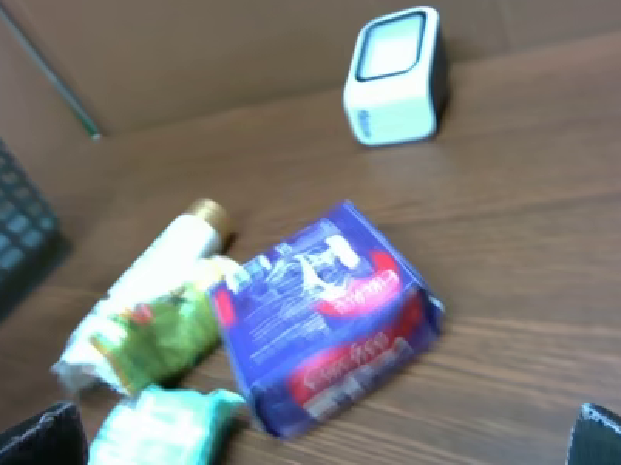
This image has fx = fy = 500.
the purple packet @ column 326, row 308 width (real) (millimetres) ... 122
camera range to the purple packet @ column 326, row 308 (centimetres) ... 30.2
